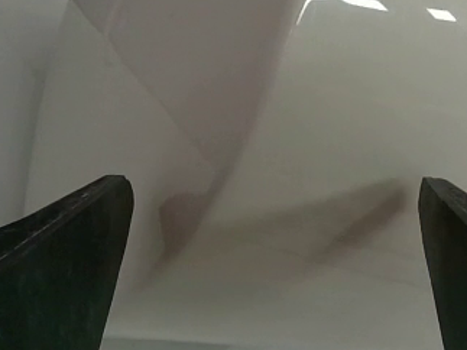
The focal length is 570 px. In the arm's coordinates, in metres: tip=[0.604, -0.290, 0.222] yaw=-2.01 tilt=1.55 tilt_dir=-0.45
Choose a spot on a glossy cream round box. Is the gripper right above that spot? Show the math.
Glossy cream round box: pixel (391, 62)
Going straight down, the gripper lands at: (272, 189)
Gap right in the picture ≈ 0.007 m
Gap up in the picture ≈ 0.021 m
Picture right, in the arm's axes = (cos(yaw), sin(yaw)) = (cos(-2.01), sin(-2.01)) = (-0.425, -0.905)
Picture up, in the arm's axes = (-sin(yaw), cos(yaw)) = (0.905, -0.425)
Move = gap right × picture right + gap up × picture up = 0.007 × (-0.425, -0.905) + 0.021 × (0.905, -0.425) = (0.016, -0.015) m
Target = tip + move = (0.604, -0.290) + (0.016, -0.015) = (0.620, -0.305) m
Length of the move = √(0.016² + (-0.015)²) = 0.022 m
Lined up (within 0.02 m)? 0.022 ≥ 0.02, so no
